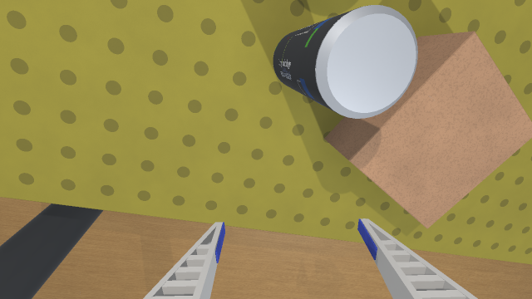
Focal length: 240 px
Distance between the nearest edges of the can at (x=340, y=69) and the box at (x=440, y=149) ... 53 millimeters
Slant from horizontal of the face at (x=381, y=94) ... 0 degrees
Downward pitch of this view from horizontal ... 67 degrees
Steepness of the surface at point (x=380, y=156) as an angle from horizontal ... 0 degrees
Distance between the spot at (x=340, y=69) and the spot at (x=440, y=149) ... 174 millimeters
